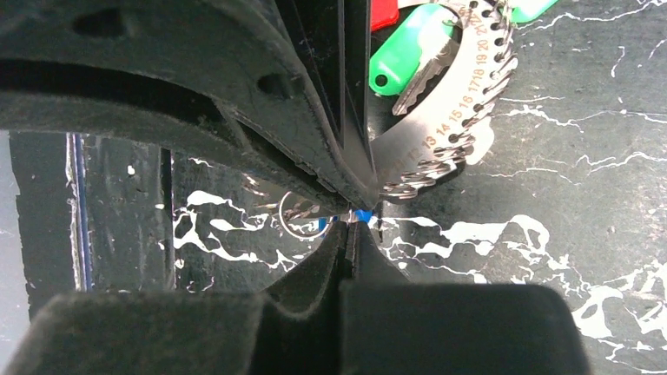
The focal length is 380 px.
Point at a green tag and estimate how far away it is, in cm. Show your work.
Position in the image: (394, 61)
Opposite edges: (373, 89), (444, 8)
Apparent size = sqrt((444 - 373)**2 + (89 - 8)**2) = 108 px
Actual size ~ 4.8 cm
Distance = focal length * actual size / apparent size = 380 * 4.8 / 108 = 16.9 cm
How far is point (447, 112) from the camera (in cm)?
16.1
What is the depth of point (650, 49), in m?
0.16
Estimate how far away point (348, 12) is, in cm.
11.7
